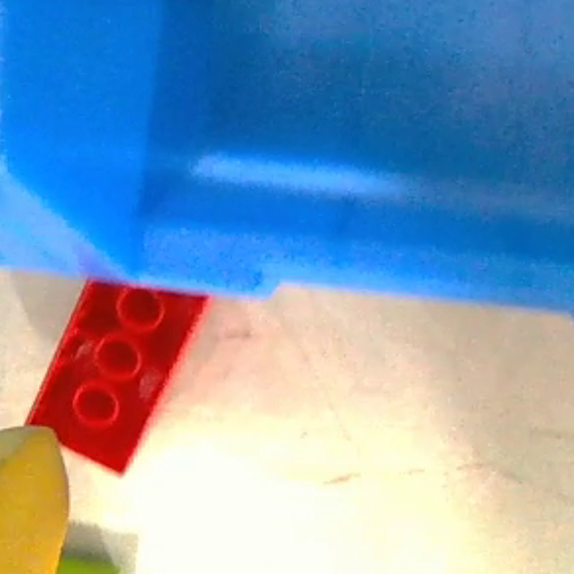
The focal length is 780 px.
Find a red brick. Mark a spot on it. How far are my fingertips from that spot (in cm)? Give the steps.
Where the fingertips would meet: at (356, 466), depth ≈ 9.3 cm
Red brick: at (118, 374), depth ≈ 21.2 cm
Forward = object depth - fingertip depth = 21.2 - 9.3 = 11.9 cm
Right of the fingertips ≈ -6.4 cm
Down from the fingertips ≈ 2.0 cm
Straight-line distance = √(forward² + right² + down²) = √(11.9² + (-6.4)² + 2.0²) = 13.7 cm
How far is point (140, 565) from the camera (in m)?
0.247
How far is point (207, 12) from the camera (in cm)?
20.4
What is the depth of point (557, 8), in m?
0.203
